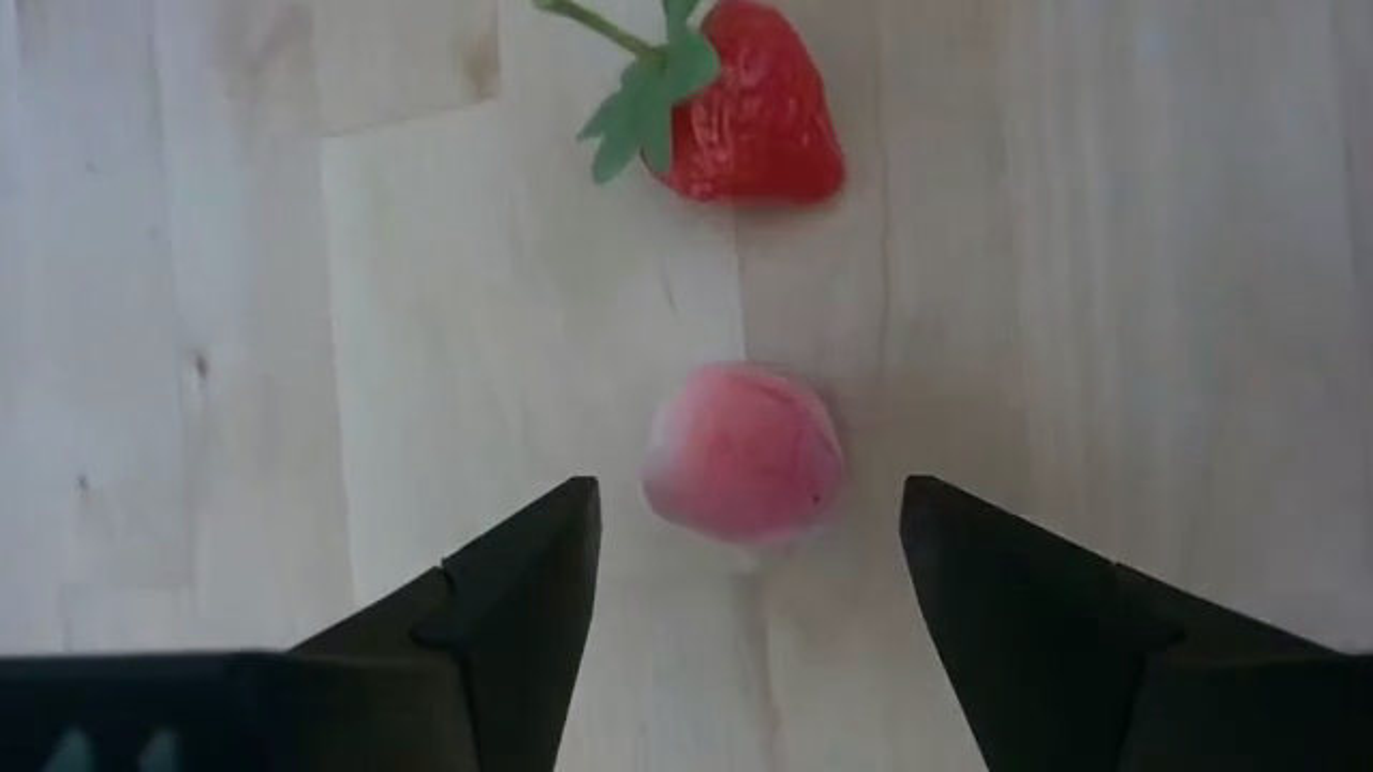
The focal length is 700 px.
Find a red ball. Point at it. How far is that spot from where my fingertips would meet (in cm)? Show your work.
Where the fingertips would meet: at (756, 514), depth ≈ 11.0 cm
Red ball: at (745, 459), depth ≈ 10.6 cm
Forward = object depth - fingertip depth = 10.6 - 11.0 = -0.4 cm
Right of the fingertips ≈ -0.2 cm
Down from the fingertips ≈ -0.9 cm
Distance = √(forward² + right² + down²) = √((-0.4)² + (-0.2)² + (-0.9)²) = 1.0 cm
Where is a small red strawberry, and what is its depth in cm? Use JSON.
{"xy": [717, 110], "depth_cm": 10.3}
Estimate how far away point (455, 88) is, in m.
0.148
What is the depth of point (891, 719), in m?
0.124
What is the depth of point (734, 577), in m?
0.132
